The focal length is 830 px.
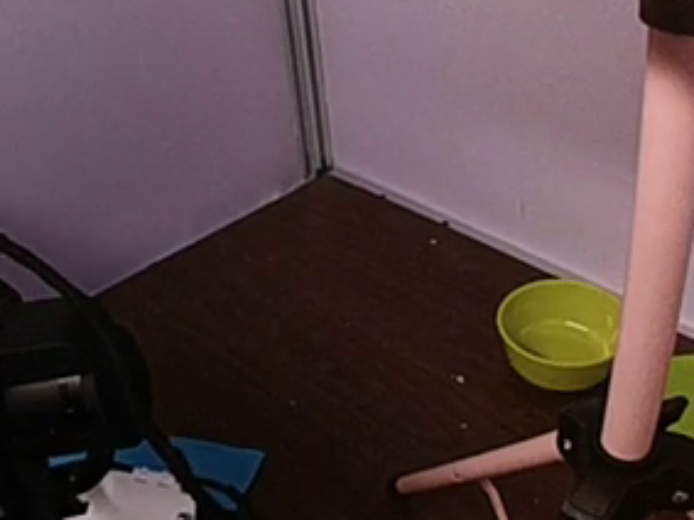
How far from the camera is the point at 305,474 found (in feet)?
2.037

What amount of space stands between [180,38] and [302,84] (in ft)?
0.603

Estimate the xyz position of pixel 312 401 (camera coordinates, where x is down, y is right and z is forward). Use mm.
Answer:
(118, -28, 690)

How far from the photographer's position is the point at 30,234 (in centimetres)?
82.8

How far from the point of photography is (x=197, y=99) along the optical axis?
917 mm

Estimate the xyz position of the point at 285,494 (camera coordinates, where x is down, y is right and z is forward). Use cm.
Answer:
(17.5, -4.5, 60.5)

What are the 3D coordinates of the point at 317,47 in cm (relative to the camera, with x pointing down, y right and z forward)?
(-25.5, -3.4, 98.0)

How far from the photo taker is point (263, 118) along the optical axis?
99.3 centimetres

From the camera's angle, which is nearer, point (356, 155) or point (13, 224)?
point (13, 224)

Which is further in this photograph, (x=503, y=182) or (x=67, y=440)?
(x=503, y=182)

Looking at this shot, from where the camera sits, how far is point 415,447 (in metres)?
0.637

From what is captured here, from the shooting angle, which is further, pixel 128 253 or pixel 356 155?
pixel 356 155

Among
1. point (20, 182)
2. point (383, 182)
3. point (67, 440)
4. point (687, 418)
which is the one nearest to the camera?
point (67, 440)

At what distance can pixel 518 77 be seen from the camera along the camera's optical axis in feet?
2.550

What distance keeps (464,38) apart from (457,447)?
407mm

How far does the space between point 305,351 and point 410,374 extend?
10.0cm

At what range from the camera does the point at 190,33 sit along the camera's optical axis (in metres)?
0.879

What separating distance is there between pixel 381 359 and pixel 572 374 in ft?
0.569

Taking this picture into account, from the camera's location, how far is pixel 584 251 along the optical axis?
803mm

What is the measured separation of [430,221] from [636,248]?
0.674m

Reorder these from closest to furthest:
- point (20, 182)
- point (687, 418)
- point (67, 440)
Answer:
1. point (67, 440)
2. point (687, 418)
3. point (20, 182)

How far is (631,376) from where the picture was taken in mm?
255

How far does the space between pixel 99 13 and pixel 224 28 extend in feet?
0.532
